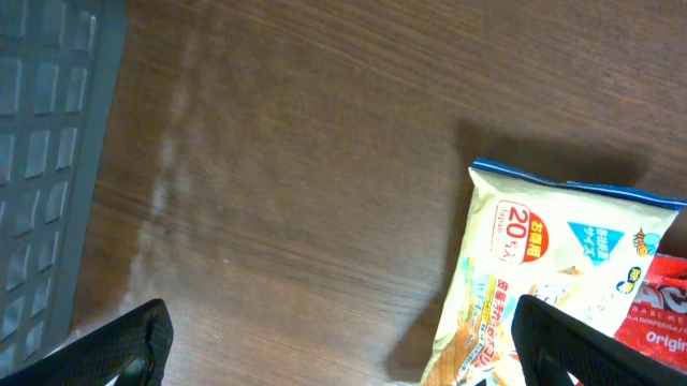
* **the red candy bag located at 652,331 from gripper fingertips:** 27 cm
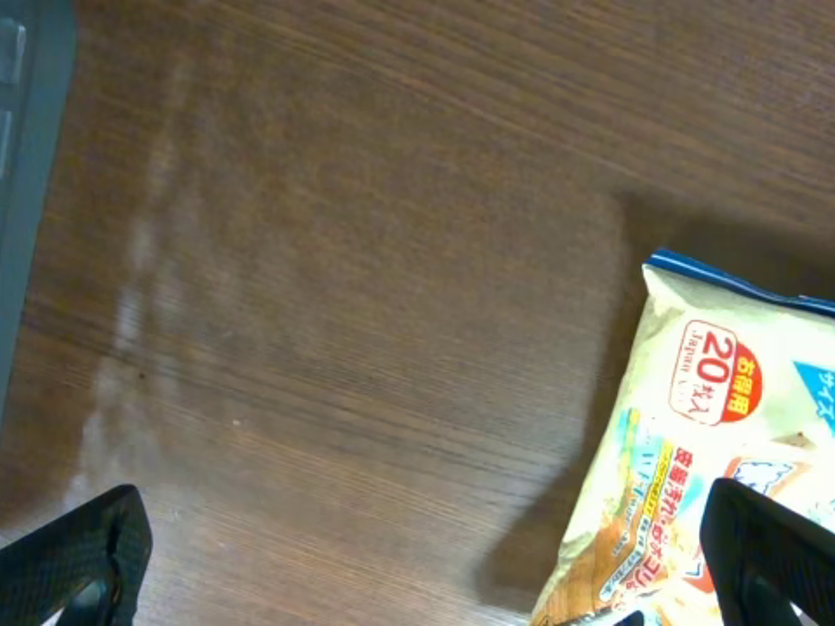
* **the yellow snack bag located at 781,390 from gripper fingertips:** 18 cm
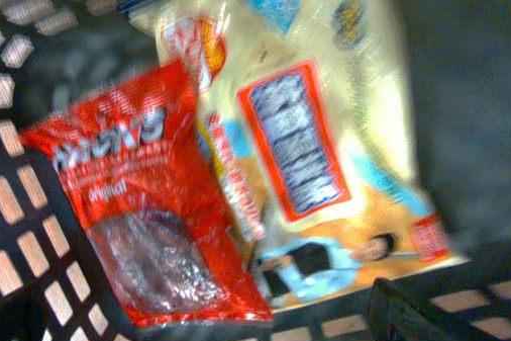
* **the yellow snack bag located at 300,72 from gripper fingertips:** 12 cm
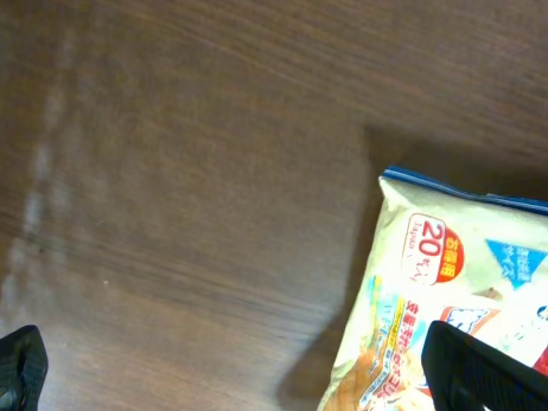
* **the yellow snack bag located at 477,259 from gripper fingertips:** 18 cm
